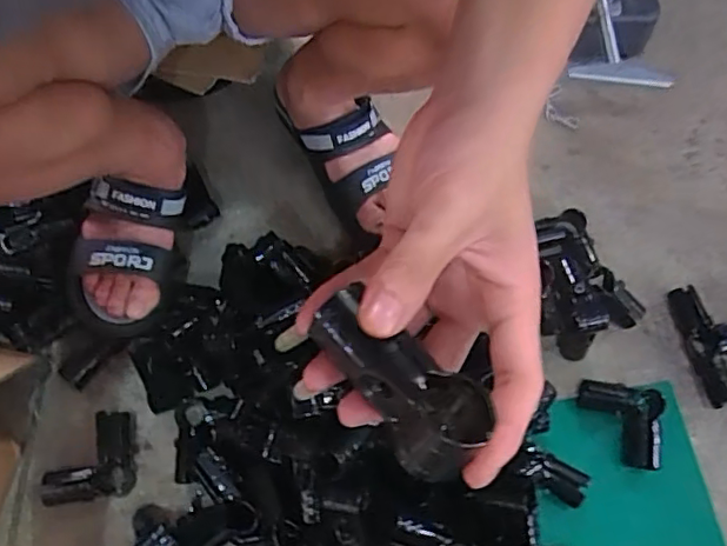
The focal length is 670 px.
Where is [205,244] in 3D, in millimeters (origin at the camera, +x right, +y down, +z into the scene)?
(-181, -33, 762)

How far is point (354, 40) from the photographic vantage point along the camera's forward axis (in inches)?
20.63

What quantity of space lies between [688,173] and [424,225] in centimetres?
68.5

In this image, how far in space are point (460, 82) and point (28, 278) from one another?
0.533 meters

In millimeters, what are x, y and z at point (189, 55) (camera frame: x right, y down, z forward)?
(-185, -231, 711)

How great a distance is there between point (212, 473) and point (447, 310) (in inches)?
14.16

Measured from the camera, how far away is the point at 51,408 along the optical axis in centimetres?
69.5

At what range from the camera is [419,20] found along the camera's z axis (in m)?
0.444

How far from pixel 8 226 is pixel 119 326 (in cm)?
14.8

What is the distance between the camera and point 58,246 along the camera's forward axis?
0.685m

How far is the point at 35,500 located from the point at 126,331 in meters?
0.187

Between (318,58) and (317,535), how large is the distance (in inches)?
17.12

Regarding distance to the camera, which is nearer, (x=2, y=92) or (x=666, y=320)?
(x=2, y=92)

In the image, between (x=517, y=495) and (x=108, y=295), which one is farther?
(x=108, y=295)

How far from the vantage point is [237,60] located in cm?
71.5

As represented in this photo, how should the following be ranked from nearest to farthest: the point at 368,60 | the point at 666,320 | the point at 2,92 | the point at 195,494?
1. the point at 2,92
2. the point at 368,60
3. the point at 195,494
4. the point at 666,320

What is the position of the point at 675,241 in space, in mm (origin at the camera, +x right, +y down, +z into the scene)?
(377, -38, 804)

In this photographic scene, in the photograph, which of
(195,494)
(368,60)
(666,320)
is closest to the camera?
(368,60)

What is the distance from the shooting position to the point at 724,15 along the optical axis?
2.977ft

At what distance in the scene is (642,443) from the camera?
0.674 m

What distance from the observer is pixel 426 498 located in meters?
0.556

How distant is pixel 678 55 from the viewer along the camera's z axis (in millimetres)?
894

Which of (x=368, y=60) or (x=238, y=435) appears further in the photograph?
(x=238, y=435)
